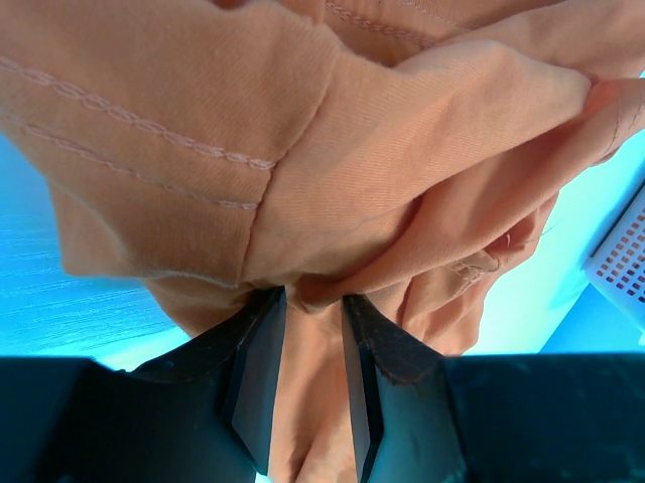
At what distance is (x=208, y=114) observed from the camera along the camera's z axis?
8.9cm

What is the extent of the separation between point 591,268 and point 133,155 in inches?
23.35

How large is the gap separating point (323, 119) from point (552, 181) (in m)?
0.105

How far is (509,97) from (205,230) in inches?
4.12

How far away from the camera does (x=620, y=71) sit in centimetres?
15.8

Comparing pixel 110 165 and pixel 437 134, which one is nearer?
pixel 110 165

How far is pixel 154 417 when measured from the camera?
4.7 centimetres

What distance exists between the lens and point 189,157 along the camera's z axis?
0.092 m

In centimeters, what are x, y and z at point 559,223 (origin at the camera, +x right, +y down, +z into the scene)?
(20.8, -2.1, 34.8)

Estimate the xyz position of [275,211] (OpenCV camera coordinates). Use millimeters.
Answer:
(-13, -9, 105)

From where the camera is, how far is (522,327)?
514 mm

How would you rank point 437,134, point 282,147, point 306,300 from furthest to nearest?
point 306,300, point 437,134, point 282,147

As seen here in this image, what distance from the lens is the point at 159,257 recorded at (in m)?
0.103

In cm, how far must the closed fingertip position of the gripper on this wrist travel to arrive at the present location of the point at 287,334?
2.7

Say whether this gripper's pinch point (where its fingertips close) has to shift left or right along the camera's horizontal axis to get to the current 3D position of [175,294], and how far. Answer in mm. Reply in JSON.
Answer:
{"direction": "left", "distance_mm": 40}

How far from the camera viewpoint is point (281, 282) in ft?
0.447

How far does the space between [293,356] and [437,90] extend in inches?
4.75

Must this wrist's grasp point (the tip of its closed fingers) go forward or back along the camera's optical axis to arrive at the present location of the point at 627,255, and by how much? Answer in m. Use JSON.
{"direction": "forward", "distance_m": 0.337}

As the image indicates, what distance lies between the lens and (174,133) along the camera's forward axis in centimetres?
8.9

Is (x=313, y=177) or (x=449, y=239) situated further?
(x=449, y=239)

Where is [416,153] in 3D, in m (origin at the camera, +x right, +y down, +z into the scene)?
(0.028, -0.028, 0.119)

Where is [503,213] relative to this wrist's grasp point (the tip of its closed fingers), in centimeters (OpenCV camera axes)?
(7.6, -2.9, 0.4)

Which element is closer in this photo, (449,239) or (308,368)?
(449,239)

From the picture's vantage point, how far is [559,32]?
0.145 meters

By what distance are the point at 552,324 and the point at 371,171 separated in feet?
2.253

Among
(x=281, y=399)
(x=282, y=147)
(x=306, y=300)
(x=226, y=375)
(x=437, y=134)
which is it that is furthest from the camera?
(x=281, y=399)

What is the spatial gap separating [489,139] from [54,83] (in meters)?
0.122
